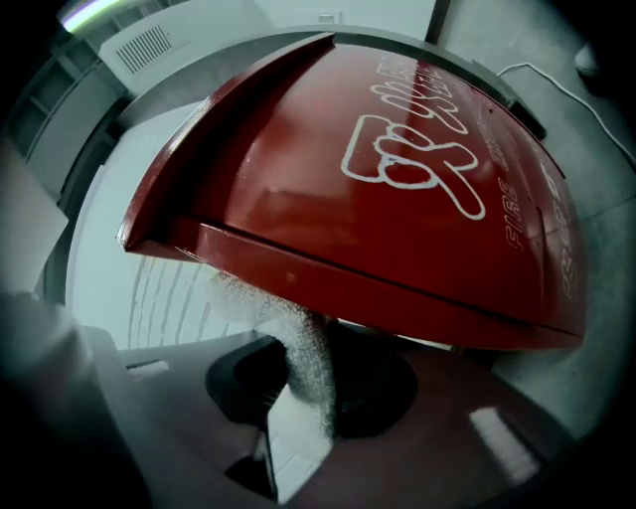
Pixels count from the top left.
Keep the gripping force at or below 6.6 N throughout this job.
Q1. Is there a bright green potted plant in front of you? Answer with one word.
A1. No

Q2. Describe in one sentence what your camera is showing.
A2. A glossy red object with white outlined graphics fills much of a wide-angle view, with a fuzzy pale material beneath it near the black pads of the gripper and a grey floor to the side.

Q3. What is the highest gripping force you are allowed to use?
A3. The highest gripping force allowed is 6.6 N.

Q4. Which is nearest the camera out of the point near column 297, row 363 and the spot at column 201, row 275?
A4. the point near column 297, row 363

Q5. Is the camera more than 0.056 m away from the spot at column 260, row 294?
A5. yep

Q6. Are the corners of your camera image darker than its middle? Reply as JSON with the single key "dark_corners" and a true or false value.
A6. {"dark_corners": true}

Q7. How far into the scene is the spot at column 295, row 344, counting from the camera (m)?
A7. 0.077 m

Q8. Need depth of the spot at column 332, row 362 from the camera. Measure in m.
A8. 0.078 m

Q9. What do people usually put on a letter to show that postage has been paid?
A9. A postage stamp

